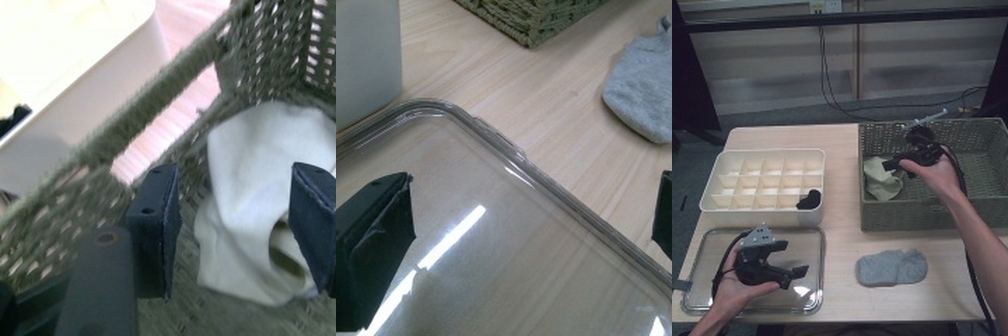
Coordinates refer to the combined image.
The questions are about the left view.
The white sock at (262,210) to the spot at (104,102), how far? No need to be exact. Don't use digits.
six inches
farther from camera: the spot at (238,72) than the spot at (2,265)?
yep
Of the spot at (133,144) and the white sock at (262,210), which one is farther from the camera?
the spot at (133,144)
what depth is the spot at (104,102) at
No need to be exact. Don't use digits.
ten inches
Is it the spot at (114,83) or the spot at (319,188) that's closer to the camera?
the spot at (319,188)
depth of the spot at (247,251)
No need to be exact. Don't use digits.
six inches
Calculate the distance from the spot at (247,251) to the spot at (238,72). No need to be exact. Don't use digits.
four inches
